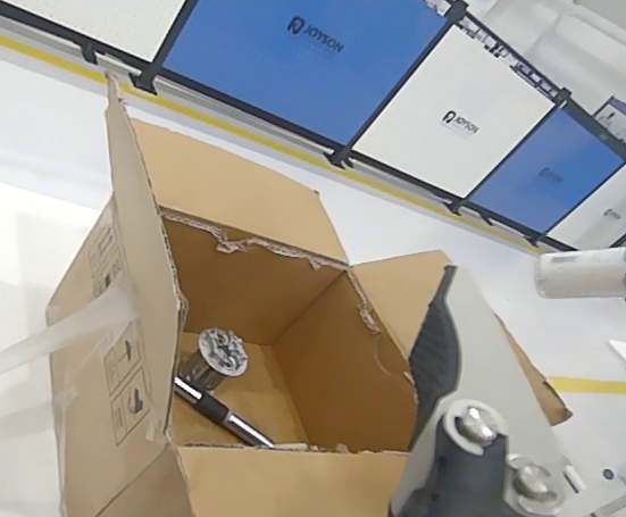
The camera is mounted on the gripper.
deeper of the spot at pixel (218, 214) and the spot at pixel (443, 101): The spot at pixel (443, 101)
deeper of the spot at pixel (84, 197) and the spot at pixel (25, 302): The spot at pixel (84, 197)
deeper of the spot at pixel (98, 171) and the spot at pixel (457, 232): The spot at pixel (457, 232)
